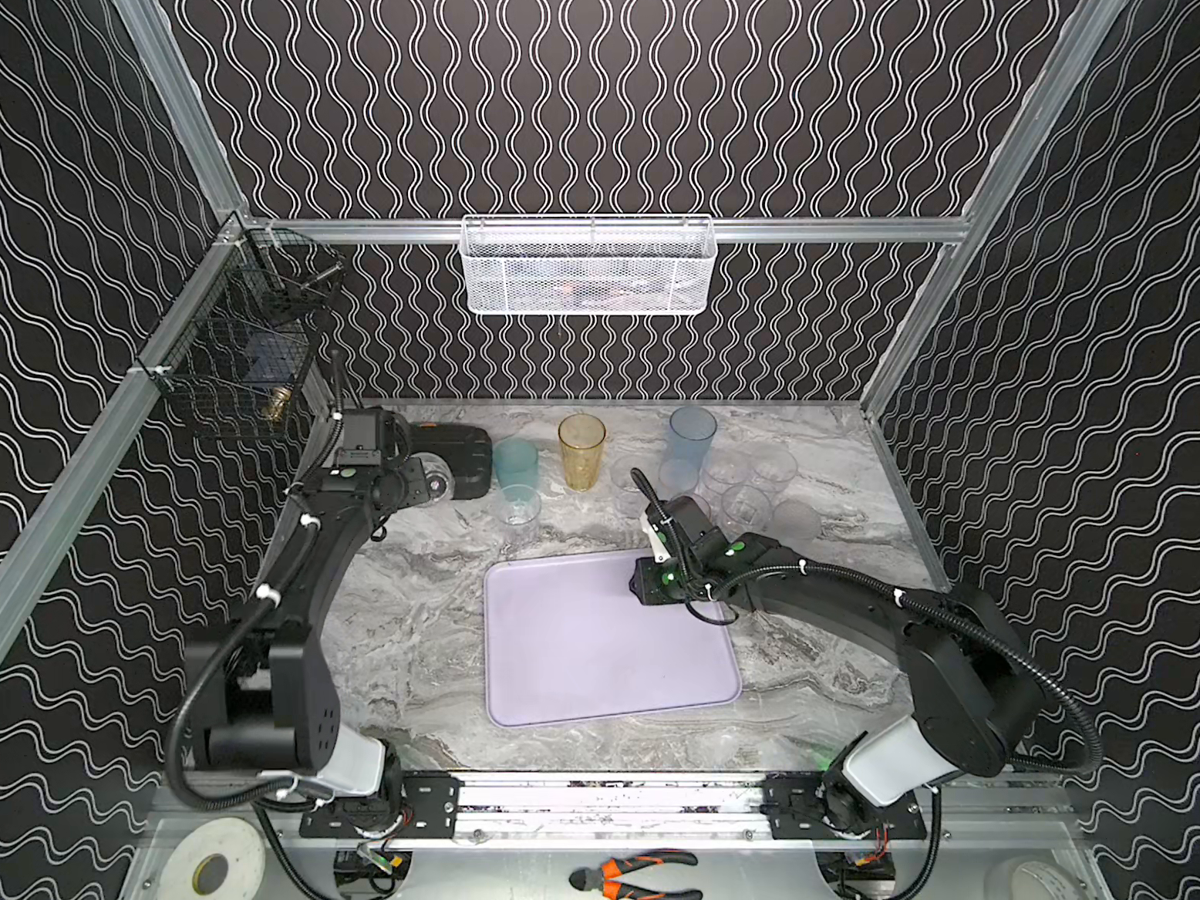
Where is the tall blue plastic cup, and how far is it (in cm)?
(692, 429), 99.4 cm
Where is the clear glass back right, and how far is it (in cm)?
(773, 465), 107.0 cm
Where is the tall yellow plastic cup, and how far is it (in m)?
(582, 446), 0.975 m
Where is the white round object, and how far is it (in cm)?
(1031, 878), 71.2 cm
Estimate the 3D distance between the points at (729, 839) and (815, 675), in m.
0.266
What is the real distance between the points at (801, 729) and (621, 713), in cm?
25.8
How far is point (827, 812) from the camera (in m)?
0.740
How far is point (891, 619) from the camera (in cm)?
48.6
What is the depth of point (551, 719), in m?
0.819
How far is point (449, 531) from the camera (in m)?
1.032
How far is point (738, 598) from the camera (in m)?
0.629
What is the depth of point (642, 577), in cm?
78.7
